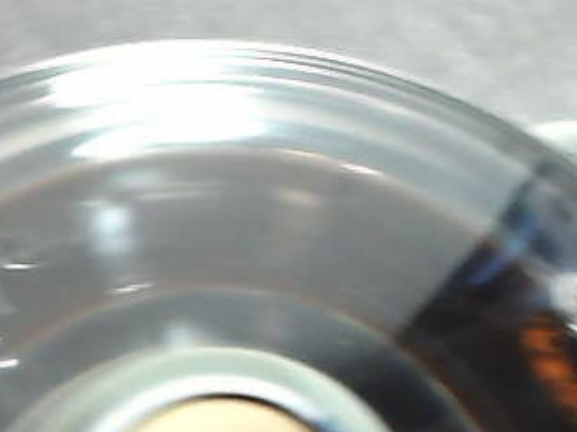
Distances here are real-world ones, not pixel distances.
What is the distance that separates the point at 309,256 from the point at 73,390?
0.058 metres

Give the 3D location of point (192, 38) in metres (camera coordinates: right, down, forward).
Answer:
(-0.044, -0.081, 0.397)

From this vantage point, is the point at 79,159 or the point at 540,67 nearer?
the point at 79,159

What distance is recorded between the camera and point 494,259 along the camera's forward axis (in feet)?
0.593

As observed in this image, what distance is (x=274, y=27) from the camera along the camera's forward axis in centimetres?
40.3

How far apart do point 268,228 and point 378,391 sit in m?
0.043

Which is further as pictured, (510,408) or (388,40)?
(388,40)

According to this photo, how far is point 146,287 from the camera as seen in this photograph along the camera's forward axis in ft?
0.600

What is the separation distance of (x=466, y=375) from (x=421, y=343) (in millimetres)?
12

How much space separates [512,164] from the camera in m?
0.184

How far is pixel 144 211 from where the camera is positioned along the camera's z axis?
0.182 m

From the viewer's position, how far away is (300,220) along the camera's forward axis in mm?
184

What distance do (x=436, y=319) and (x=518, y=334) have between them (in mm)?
17

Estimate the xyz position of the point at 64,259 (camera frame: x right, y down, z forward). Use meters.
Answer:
(-0.048, 0.009, 0.179)

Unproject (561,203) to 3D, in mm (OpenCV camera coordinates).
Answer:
(57, -2, 181)

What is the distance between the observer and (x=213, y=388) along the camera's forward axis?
112 mm

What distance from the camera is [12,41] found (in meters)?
0.388

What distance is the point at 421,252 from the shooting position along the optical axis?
0.183 meters

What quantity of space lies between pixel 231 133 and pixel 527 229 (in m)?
0.066
